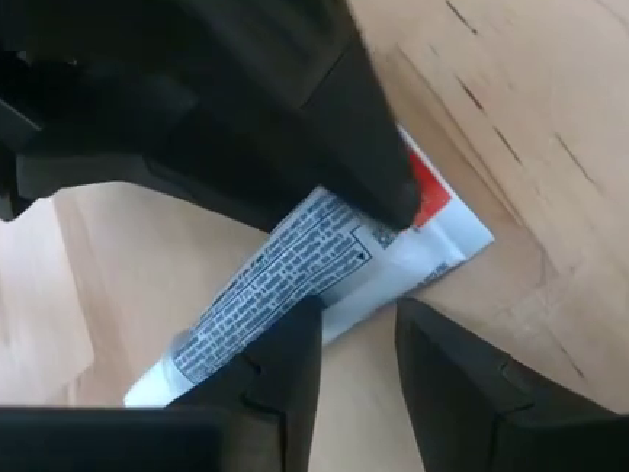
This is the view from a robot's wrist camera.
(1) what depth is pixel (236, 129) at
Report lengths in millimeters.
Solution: 83
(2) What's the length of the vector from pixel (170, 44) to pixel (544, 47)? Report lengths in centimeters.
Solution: 8.1
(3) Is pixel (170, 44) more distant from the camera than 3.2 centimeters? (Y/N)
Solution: Y.
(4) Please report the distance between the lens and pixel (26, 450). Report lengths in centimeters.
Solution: 3.4
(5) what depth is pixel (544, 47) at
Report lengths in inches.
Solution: 4.1
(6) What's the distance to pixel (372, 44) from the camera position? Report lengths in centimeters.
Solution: 12.7
